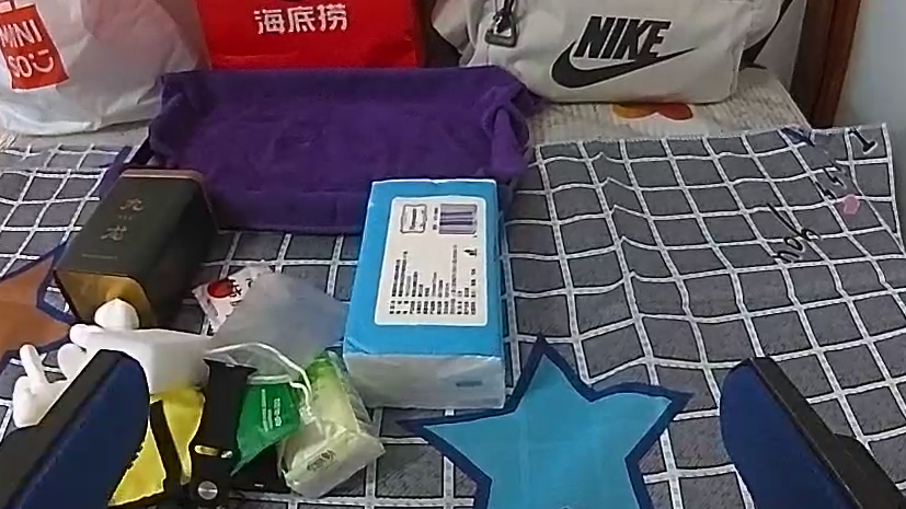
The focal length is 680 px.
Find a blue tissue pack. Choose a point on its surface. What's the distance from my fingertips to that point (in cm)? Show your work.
Where the fingertips would meet: pixel (441, 351), depth ~ 12.9 cm
Blue tissue pack: pixel (424, 336), depth ~ 36.7 cm
Ahead = object depth - fingertip depth = 36.7 - 12.9 = 23.8 cm
Right of the fingertips ~ -0.8 cm
Down from the fingertips ~ 5.9 cm
Distance = sqrt(ahead**2 + right**2 + down**2) = sqrt(23.8**2 + (-0.8)**2 + 5.9**2) = 24.5 cm
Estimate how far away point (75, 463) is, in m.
0.08
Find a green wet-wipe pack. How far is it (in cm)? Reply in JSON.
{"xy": [272, 405], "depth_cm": 35.6}
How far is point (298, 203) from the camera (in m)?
0.51
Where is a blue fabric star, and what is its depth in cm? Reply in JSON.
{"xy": [546, 460], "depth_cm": 35.1}
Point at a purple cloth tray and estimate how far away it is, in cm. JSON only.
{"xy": [285, 148], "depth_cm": 61.9}
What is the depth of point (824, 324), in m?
0.41
